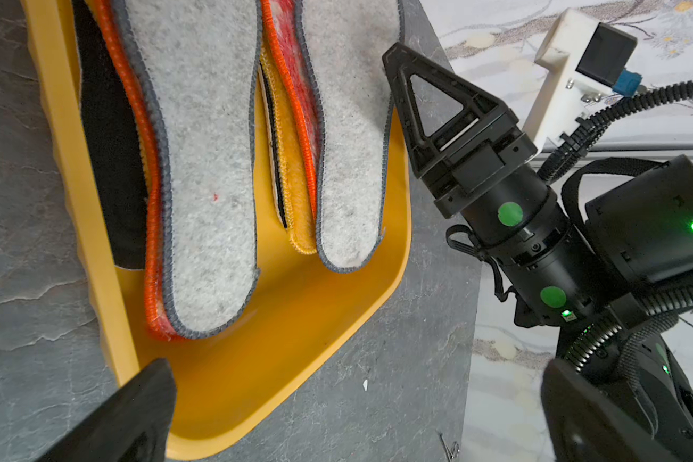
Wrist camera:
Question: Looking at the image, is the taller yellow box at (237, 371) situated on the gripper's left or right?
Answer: left

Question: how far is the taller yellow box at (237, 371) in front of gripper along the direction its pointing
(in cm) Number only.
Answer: 8.1

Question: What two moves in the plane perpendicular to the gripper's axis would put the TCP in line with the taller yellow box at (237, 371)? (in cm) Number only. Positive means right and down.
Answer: -7.5, 10.7

